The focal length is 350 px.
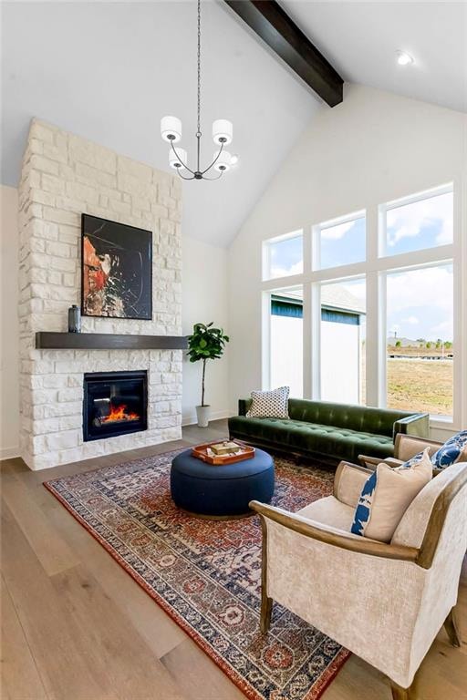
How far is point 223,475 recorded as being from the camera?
8.78 ft

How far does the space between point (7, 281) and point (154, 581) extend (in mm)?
3891

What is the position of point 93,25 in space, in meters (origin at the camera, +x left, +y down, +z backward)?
(1.36, -3.16, -3.42)

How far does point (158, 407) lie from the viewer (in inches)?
196

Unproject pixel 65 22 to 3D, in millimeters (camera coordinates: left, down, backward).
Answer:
(1589, -3097, -3311)

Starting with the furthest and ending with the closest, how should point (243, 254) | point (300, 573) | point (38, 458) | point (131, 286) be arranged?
point (243, 254) → point (131, 286) → point (38, 458) → point (300, 573)

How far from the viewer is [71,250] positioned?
4.18 metres

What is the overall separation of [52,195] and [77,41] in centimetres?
150

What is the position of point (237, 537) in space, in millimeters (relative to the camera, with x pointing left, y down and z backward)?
(-29, 1336, -2498)

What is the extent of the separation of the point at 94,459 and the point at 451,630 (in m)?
3.76

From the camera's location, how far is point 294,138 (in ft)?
18.0

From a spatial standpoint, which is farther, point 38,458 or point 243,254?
point 243,254

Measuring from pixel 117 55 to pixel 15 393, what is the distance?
13.1 feet

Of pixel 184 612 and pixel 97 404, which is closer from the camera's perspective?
pixel 184 612

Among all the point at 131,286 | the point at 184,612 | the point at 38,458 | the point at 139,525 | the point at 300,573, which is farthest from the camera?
the point at 131,286

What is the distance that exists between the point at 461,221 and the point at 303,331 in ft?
7.93

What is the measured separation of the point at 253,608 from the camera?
183 cm

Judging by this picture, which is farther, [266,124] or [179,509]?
[266,124]

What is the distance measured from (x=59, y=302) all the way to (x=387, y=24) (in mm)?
4188

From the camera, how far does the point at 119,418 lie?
4.67m

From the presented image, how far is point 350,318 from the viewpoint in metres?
5.71

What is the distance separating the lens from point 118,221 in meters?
4.61

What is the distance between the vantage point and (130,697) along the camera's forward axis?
1.38 meters
